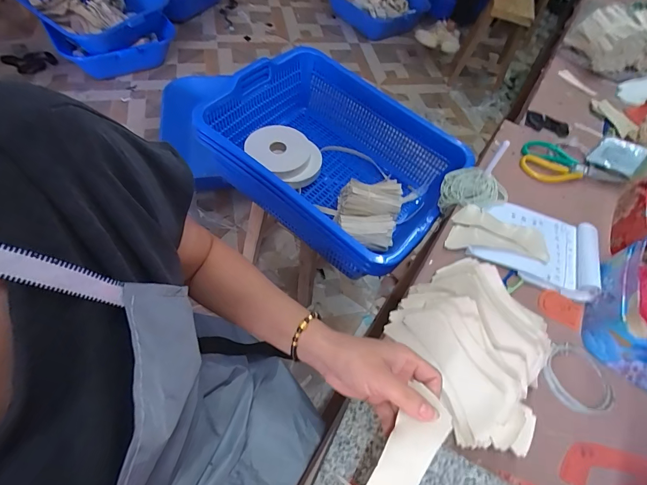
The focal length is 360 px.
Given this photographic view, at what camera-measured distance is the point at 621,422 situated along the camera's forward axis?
0.463 m

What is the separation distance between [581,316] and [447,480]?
1.075 feet

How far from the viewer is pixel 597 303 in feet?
1.749

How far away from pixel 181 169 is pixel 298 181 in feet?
1.830

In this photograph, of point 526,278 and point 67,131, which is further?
point 526,278

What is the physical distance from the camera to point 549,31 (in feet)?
7.270

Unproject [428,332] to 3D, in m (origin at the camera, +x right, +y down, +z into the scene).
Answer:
(0.137, 0.118, 0.468)

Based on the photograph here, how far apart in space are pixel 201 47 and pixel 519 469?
217.7cm

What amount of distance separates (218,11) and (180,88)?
812 millimetres

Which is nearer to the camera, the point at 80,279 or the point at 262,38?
the point at 80,279

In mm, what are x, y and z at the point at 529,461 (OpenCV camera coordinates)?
(247, 262, 429)

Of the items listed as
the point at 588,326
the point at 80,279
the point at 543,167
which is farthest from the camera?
the point at 543,167

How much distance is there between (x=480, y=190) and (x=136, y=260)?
1.840 feet

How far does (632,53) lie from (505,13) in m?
1.029

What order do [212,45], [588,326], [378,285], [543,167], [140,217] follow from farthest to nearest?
[212,45]
[378,285]
[543,167]
[588,326]
[140,217]

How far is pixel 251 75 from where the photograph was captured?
0.845 metres

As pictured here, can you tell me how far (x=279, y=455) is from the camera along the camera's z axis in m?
0.484

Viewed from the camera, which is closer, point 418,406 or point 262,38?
point 418,406

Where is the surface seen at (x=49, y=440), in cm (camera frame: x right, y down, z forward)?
(-16.3, 11.8, 21.2)

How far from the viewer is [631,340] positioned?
0.454 metres

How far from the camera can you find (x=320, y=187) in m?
0.885

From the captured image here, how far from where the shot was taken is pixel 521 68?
2073 millimetres

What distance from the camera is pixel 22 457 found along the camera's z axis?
202 mm
